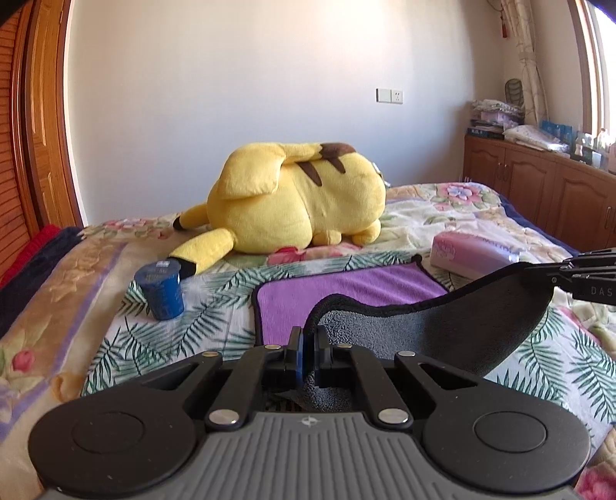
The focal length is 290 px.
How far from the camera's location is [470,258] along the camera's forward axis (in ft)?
1.400

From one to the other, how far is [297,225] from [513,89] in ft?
6.662

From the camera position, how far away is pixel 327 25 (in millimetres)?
1180

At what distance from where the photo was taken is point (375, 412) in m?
0.061

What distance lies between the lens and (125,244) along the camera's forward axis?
598 millimetres

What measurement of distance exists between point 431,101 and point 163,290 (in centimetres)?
182.4

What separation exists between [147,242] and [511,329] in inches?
28.75

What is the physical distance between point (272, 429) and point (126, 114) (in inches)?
69.63

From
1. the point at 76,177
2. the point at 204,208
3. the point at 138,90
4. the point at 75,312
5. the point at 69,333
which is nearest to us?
the point at 69,333

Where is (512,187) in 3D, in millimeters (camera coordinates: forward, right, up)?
(1300, 1152, 457)

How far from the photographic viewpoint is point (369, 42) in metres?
1.257

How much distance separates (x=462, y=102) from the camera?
4.891 ft

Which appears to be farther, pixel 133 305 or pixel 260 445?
pixel 133 305

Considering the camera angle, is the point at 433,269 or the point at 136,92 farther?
the point at 136,92

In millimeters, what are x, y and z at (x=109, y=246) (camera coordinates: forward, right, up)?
(574, -493, 49)

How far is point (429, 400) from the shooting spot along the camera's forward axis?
0.217ft

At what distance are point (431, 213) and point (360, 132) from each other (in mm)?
966

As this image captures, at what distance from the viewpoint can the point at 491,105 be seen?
130.1 cm

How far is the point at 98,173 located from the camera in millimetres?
1300

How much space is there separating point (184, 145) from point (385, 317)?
1.567 m

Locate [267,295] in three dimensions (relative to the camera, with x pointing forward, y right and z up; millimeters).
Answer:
(413, -63, -41)

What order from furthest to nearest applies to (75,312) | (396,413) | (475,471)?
1. (75,312)
2. (396,413)
3. (475,471)

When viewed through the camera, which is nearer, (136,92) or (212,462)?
(212,462)
